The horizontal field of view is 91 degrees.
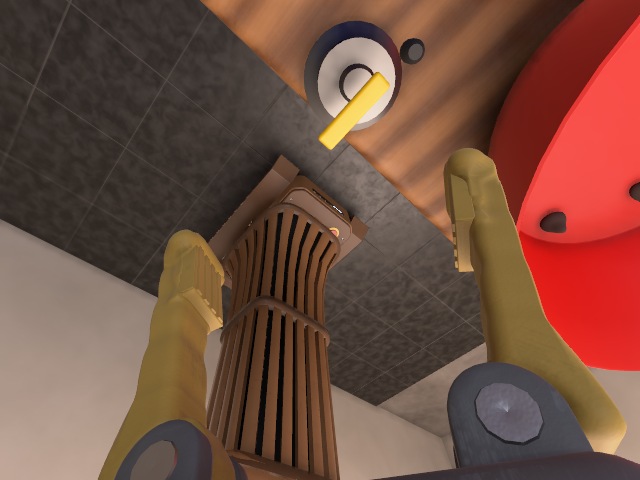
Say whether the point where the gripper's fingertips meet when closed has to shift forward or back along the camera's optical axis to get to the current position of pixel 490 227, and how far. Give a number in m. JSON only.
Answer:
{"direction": "back", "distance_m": 0.049}

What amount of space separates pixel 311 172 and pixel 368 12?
3.108 feet

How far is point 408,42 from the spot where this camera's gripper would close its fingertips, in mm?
164

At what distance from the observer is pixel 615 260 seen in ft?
1.388

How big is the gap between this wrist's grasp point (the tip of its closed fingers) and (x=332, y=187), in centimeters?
116.2

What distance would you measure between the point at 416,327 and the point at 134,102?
166.6 cm

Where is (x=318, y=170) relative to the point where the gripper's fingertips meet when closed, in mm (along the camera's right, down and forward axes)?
(-7, -263, 1100)

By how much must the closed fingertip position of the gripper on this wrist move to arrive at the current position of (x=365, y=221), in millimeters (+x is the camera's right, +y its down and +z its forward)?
(197, -72, 1239)

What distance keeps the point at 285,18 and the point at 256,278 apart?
2.281 ft

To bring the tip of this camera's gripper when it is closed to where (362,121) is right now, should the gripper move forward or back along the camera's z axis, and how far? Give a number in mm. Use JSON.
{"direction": "forward", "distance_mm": 184}

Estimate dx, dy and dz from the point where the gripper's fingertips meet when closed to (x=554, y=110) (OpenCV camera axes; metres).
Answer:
(0.155, -0.077, 0.074)

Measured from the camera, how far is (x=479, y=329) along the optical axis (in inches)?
71.38

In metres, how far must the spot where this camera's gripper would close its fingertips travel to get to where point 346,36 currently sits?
0.243

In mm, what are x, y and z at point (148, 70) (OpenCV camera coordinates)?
(-553, -546, 1019)

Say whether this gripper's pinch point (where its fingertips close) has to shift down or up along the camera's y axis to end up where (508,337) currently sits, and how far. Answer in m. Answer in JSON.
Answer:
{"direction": "down", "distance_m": 0.028}

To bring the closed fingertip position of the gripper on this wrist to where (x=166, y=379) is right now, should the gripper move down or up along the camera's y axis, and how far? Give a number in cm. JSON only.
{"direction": "down", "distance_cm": 4.4}

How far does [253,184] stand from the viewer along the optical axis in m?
1.252

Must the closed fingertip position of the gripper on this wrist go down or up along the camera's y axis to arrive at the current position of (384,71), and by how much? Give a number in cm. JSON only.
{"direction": "up", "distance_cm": 14.9}

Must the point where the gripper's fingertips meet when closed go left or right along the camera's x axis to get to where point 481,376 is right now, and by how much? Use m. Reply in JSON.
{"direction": "right", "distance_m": 0.027}

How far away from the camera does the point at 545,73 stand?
0.254 m
